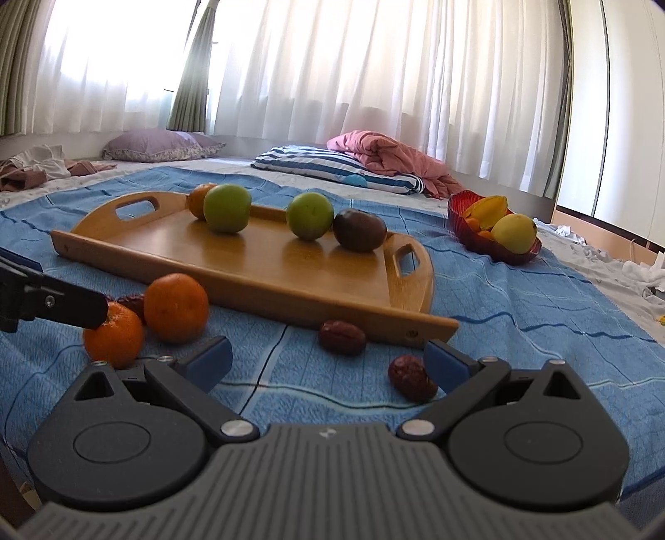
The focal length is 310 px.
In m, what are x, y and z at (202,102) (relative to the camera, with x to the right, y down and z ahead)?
(-0.753, -0.963, 1.549)

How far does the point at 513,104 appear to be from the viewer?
142.2cm

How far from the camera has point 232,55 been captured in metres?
1.52

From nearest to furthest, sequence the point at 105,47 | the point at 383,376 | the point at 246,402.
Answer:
1. the point at 246,402
2. the point at 383,376
3. the point at 105,47

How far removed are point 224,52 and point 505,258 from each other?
1913 mm

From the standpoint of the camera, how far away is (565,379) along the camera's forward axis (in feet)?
0.22

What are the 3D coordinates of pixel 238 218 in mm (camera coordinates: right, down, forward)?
(-100, -51, 329)

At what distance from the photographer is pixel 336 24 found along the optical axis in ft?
4.63

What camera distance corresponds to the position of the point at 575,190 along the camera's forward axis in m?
1.21

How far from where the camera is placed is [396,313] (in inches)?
7.78

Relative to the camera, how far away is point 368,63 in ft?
4.86

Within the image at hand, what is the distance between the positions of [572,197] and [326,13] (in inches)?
68.00

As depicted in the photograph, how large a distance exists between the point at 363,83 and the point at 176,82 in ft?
3.70

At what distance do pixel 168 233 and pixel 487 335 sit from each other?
1.106ft

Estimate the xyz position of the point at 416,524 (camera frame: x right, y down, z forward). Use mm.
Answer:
(13, 38, 32)

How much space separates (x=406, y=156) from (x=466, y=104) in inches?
29.45

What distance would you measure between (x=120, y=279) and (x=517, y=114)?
2.00 meters

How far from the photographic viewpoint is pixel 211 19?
1.33 metres

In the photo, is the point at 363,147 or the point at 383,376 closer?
the point at 383,376

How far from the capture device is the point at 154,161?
1154 millimetres

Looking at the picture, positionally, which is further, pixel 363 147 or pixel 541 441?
pixel 363 147

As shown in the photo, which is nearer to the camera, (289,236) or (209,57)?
(289,236)

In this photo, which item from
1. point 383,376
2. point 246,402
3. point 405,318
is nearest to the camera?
point 246,402
